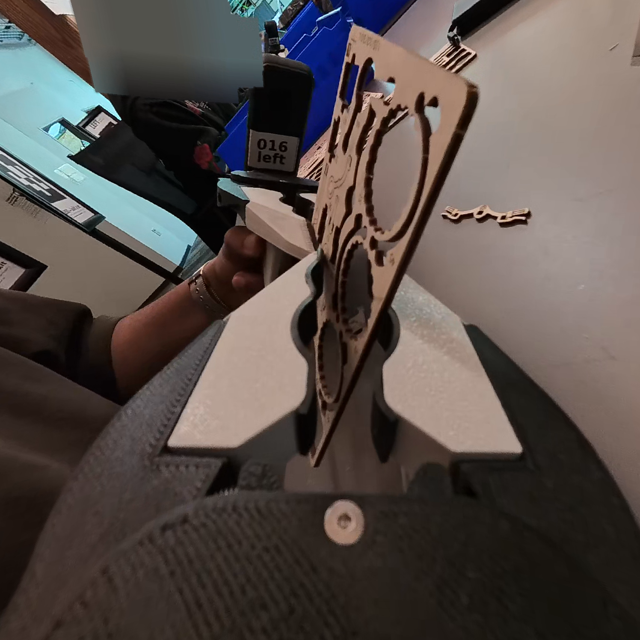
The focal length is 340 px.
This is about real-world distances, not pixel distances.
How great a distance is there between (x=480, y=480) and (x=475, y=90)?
0.073m

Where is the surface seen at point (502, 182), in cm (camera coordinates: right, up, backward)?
(12.0, 9.1, -20.7)

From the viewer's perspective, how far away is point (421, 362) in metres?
0.082

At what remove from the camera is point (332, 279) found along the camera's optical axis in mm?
138

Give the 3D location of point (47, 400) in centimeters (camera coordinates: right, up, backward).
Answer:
(-21.7, -6.0, -30.8)

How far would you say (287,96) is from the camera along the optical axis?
0.241 metres

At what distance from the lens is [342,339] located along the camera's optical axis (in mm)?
125

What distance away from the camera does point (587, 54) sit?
0.672ft

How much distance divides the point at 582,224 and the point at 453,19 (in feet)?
1.170

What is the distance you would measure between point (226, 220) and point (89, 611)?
4.395 feet

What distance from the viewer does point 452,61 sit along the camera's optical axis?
34.1cm

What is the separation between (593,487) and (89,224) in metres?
1.048

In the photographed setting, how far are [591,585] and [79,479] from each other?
0.078 m

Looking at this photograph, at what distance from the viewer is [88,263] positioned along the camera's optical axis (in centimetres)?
373.9

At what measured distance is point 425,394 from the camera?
7.5 centimetres

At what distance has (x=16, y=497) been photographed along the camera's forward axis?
0.814ft

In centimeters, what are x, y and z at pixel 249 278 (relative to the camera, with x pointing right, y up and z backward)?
(-5.1, 3.4, -26.2)
